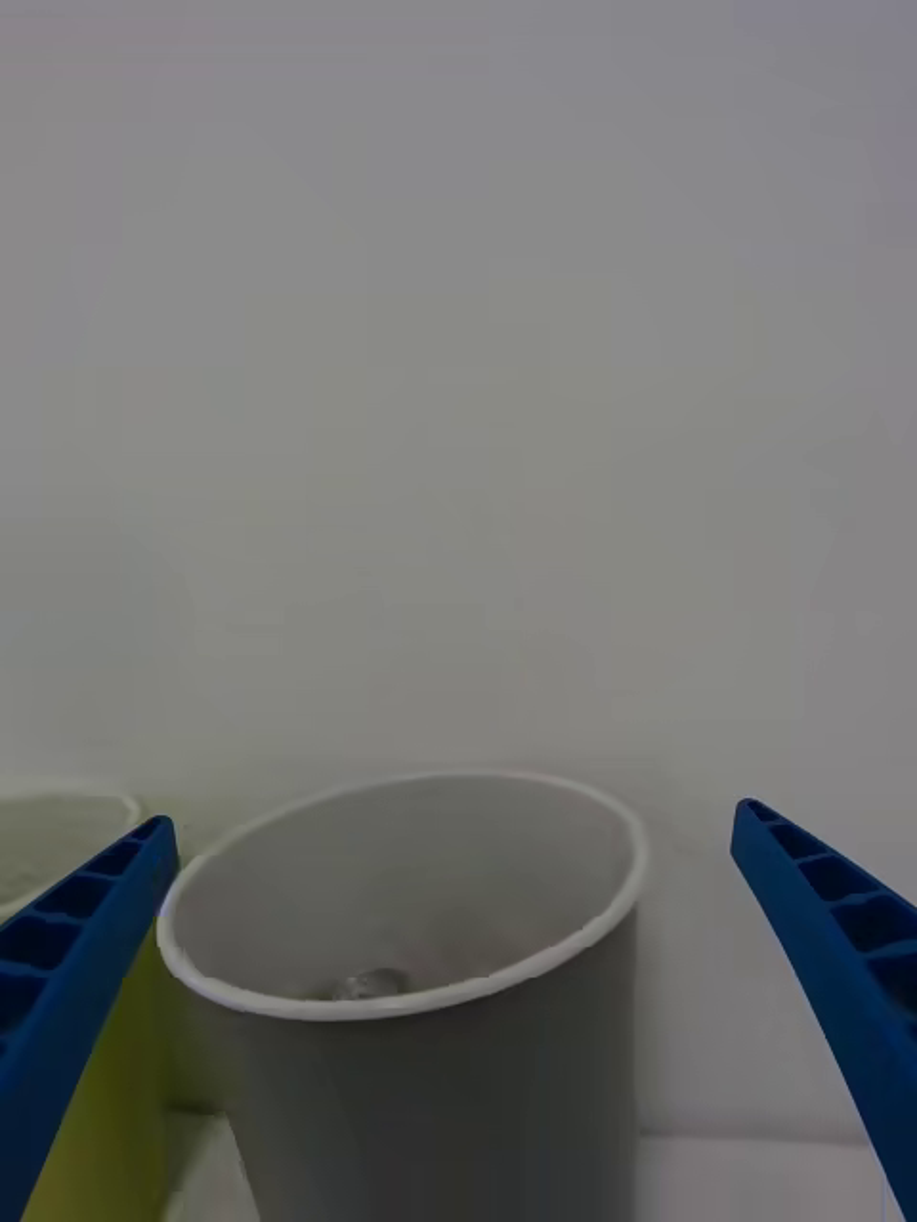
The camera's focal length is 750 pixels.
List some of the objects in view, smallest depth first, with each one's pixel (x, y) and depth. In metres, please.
- gray cup: [413, 995], 0.233 m
- small metal object: [379, 982], 0.413 m

